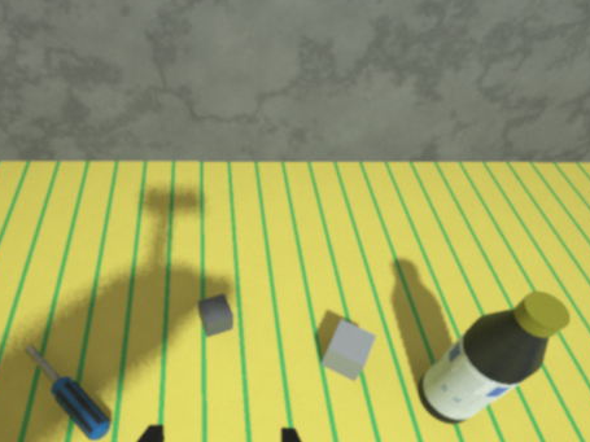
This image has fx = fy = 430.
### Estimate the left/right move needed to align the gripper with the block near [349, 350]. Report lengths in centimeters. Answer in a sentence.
I need to move sideways to line up with the block near [349, 350], and the move is 9.8 centimeters to the right.

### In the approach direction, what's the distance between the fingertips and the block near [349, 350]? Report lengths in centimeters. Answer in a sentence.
The forward distance from the fingertips along the approach axis to the block near [349, 350] is 26.1 centimeters.

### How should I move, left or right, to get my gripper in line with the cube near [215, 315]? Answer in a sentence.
In the photo, the cube near [215, 315] is found to the left of the gripper.

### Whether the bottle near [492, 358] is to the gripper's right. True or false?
True

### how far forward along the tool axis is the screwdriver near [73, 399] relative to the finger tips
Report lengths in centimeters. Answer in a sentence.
Moving straight along its axis, the tool tip reaches the level of the screwdriver near [73, 399] after 22.0 centimeters.

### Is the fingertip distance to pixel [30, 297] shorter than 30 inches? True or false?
True

